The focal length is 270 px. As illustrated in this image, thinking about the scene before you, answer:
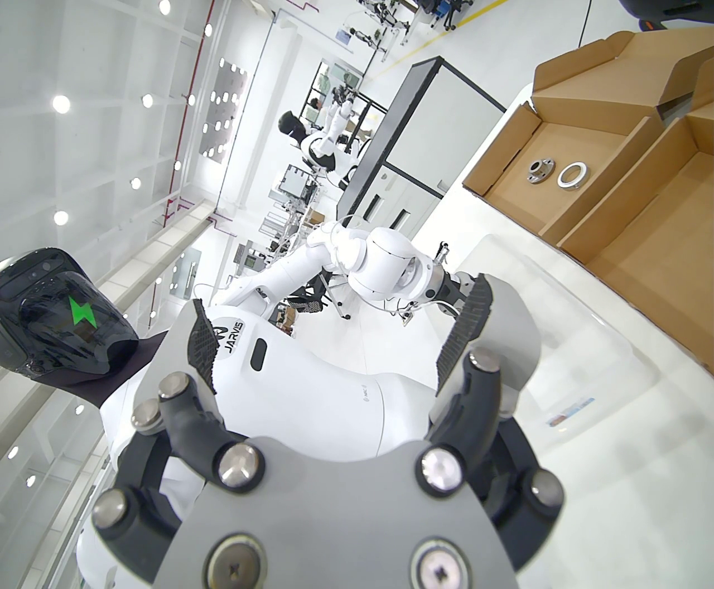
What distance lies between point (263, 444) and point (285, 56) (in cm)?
574.6

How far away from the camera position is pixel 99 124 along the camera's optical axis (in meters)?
3.072

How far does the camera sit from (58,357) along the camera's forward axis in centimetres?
37.6

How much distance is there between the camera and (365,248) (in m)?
0.409

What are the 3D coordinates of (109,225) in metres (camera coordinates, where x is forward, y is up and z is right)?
(3.846, 0.890, -3.385)

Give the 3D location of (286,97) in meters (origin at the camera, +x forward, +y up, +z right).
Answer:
(4.537, 3.238, -0.942)

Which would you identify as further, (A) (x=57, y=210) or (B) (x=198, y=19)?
(B) (x=198, y=19)

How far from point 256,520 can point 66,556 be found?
20.356ft

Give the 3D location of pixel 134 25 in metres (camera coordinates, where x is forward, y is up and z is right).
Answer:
(2.880, 3.074, -2.416)

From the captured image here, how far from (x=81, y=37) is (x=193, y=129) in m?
2.194

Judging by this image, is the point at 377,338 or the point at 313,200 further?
the point at 313,200

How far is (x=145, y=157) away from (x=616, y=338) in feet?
17.639

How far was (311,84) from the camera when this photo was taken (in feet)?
14.305

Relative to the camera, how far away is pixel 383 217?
42.58 inches

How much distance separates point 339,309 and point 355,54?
4118mm

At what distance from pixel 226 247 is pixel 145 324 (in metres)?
2.042

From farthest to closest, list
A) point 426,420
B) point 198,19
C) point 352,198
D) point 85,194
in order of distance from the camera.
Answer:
1. point 198,19
2. point 85,194
3. point 352,198
4. point 426,420

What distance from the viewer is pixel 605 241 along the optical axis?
36.2 centimetres

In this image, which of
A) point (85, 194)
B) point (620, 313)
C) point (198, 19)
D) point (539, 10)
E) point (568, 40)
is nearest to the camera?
point (620, 313)

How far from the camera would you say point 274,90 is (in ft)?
14.756

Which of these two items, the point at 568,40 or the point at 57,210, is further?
the point at 57,210

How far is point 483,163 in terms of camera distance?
0.634 m

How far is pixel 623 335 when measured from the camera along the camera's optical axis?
12.34 inches
